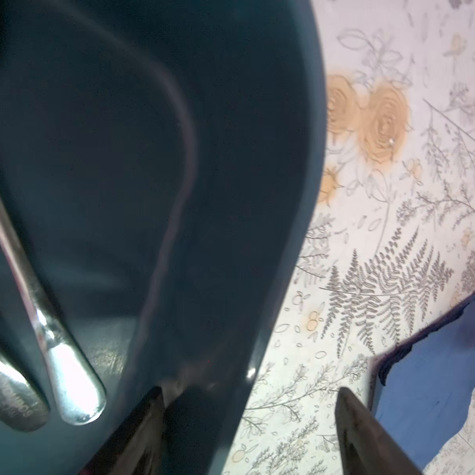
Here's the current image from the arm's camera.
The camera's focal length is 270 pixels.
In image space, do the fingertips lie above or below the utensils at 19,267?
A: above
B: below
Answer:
B
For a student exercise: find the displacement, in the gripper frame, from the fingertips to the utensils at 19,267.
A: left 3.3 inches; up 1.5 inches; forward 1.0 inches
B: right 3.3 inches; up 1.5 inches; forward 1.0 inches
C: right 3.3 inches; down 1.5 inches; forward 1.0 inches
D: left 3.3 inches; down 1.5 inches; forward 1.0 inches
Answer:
A
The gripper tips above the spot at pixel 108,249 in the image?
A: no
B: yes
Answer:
A
